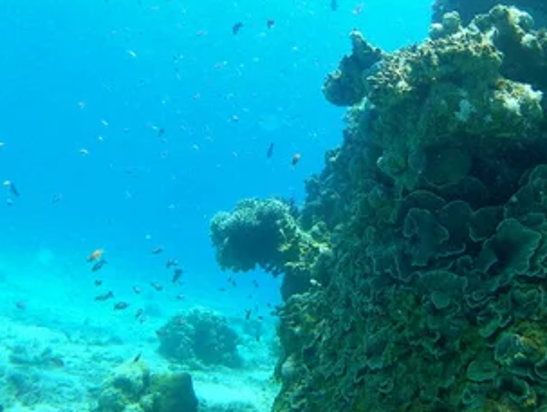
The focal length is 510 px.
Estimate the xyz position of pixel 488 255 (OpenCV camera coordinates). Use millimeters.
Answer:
(2590, 574, 6037)

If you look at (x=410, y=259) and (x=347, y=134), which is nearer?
(x=410, y=259)

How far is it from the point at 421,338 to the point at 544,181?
2489 mm

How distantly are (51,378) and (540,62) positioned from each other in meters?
16.8

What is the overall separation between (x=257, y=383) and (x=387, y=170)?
45.7 feet

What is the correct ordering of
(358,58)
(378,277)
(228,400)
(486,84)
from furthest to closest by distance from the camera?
(228,400) > (358,58) > (378,277) > (486,84)

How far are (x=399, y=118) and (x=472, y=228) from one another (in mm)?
1739

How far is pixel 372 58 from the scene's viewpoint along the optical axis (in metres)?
10.0

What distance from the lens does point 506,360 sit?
4.97 m

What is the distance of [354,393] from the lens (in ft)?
21.3

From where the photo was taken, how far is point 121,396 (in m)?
13.6

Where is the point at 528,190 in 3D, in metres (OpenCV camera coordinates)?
(3.22, -0.20, 6.19)

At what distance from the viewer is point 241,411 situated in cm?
1392

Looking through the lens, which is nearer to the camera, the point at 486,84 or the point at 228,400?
the point at 486,84

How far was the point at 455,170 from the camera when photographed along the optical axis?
6.68 metres

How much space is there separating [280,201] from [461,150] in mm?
8536

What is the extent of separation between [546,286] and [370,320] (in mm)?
2346

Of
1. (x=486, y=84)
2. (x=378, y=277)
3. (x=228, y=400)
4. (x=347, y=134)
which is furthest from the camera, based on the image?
(x=228, y=400)

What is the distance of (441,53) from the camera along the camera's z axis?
6.00 metres

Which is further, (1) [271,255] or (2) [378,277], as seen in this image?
(1) [271,255]

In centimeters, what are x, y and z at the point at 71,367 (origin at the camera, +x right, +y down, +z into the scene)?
(-692, 545, 1985)

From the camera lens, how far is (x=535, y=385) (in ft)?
15.6

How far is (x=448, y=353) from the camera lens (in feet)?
19.2
